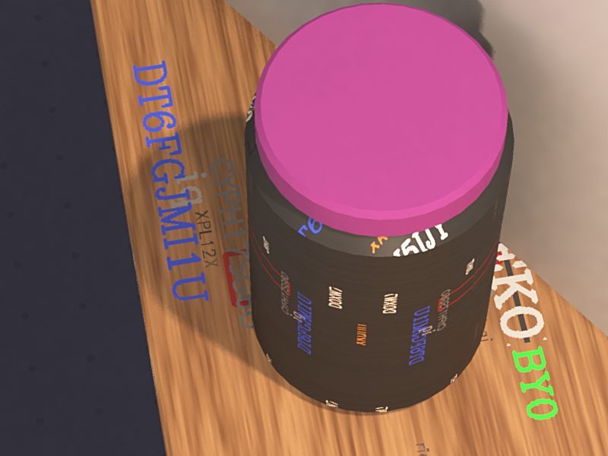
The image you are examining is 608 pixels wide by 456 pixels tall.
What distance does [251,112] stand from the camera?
0.744 m

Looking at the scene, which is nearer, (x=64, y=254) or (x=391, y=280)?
(x=391, y=280)

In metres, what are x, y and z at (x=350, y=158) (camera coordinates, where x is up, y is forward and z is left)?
(0.022, 0.715, -0.015)

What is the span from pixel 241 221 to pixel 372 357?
0.353ft

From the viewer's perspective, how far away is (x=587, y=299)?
2.760 feet

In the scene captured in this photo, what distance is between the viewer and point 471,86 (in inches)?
28.63

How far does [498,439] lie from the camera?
2.720 ft

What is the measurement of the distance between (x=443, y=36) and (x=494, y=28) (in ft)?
0.100

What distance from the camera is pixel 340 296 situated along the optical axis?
749mm

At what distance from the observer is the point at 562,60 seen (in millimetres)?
739

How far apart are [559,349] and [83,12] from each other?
3.252 feet

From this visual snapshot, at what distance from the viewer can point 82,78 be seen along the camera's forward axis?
5.740 feet

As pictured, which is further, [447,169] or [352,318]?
[352,318]

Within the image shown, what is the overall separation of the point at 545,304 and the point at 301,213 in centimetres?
16.3

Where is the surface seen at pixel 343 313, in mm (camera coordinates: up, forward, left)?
(-28, 760, -13)

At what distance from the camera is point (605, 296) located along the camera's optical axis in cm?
82.8

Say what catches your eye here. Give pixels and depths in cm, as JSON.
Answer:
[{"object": "jar", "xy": [375, 204], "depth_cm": 70.7}]

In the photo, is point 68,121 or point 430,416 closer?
point 430,416
